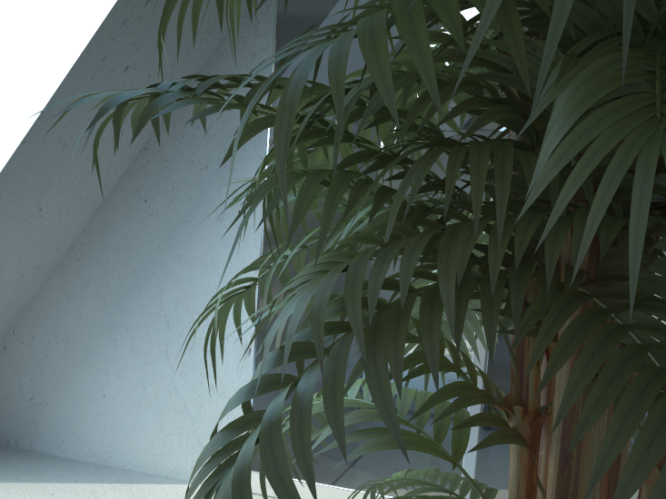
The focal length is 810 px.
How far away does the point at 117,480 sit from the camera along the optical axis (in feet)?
7.10

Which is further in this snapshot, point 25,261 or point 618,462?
point 25,261

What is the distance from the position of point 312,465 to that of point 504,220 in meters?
0.21

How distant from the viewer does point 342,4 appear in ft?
6.49

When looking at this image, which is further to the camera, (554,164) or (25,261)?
(25,261)

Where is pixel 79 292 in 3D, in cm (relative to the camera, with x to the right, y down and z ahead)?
(-70, 12, 227)

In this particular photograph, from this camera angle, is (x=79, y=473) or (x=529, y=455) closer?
(x=529, y=455)

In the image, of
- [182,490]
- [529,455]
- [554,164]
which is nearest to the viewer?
[554,164]

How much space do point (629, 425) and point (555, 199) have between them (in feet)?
0.49

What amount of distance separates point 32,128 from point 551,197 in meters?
1.46

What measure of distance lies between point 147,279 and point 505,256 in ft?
5.35

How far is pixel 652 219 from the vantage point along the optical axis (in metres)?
0.55

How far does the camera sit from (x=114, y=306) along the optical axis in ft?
7.33

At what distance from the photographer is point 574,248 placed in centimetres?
52

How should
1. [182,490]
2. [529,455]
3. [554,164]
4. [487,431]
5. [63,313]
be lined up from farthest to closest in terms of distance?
[63,313] > [182,490] > [487,431] > [529,455] > [554,164]

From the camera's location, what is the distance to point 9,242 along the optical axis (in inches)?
79.7

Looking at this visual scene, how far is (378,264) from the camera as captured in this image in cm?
53

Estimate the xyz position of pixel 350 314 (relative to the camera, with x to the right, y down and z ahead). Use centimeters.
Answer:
(1, 4, 52)

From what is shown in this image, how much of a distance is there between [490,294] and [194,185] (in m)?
1.65

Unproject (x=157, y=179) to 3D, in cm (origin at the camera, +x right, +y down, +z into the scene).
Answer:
(-46, -19, 217)

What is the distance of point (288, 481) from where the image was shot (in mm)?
492

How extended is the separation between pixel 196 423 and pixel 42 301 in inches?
22.4

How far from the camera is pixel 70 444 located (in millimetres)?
2307
